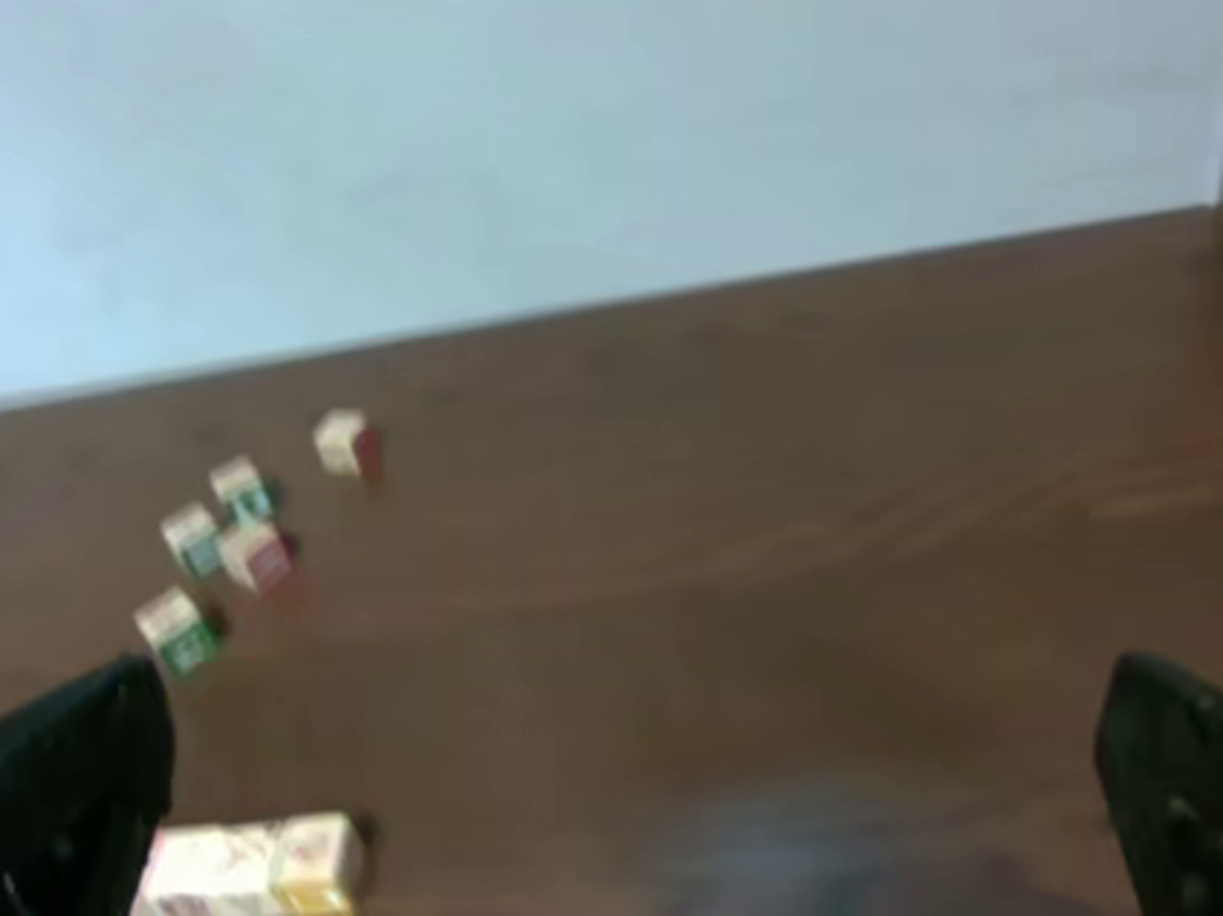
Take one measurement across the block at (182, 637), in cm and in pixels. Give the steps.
Real size: about 4.7 cm
Edge pixels: (155, 598), (200, 662)
Size in pixels = sqrt((200 - 155)^2 + (662 - 598)^2) = 78 px
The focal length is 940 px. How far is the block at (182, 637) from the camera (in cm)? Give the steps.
Distance from the camera = focal length * real size / size in pixels = 940 * 4.7 / 78 = 56.6 cm
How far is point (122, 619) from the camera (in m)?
0.60
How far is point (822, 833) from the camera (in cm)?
41.9
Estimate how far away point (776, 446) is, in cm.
64.2
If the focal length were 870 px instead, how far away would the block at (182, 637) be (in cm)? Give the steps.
Distance from the camera = focal length * real size / size in pixels = 870 * 4.7 / 78 = 52.4 cm
